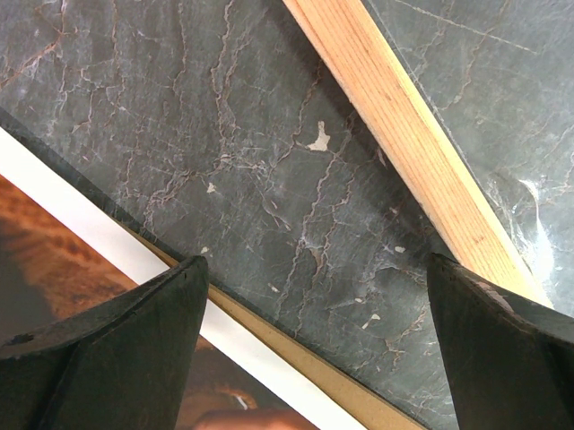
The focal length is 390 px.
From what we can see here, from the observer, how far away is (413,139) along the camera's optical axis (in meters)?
0.130

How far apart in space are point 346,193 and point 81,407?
103 mm

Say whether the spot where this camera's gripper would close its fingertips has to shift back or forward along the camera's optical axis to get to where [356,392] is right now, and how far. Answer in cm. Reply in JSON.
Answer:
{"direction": "forward", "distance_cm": 1.9}

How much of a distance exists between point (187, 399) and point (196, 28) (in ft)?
0.515

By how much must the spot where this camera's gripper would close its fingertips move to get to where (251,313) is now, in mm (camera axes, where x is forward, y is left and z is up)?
(17, 26, -23)

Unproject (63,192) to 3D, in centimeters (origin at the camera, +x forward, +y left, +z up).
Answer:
(16.0, 8.8, 0.9)

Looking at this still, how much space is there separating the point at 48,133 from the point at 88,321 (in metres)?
0.100

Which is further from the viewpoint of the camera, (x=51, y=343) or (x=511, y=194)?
(x=511, y=194)

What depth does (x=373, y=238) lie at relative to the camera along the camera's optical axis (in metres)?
0.148

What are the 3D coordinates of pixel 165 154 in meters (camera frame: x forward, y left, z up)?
(0.153, 0.046, 0.023)

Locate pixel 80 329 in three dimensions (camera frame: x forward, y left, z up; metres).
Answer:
(0.084, 0.043, -0.024)

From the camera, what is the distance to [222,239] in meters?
0.159

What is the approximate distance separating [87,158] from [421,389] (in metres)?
0.168

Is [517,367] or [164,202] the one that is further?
[164,202]

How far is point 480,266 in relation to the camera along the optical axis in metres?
0.137

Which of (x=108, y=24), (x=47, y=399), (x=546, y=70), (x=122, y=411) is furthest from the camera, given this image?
(x=108, y=24)

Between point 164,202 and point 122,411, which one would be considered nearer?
point 122,411

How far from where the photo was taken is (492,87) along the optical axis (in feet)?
0.412

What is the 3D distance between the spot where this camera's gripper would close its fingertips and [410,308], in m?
0.044

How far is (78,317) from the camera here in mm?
94

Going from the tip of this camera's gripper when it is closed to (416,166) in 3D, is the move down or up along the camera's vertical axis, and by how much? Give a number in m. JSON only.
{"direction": "up", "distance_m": 0.036}

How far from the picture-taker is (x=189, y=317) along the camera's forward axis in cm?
13.0

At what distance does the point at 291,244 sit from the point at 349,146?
4.5cm

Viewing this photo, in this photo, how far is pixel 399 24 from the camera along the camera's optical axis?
126 millimetres

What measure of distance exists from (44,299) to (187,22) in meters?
0.131

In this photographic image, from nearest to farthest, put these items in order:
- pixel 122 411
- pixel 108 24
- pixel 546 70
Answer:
pixel 122 411
pixel 546 70
pixel 108 24

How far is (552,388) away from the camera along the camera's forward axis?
6.5 cm
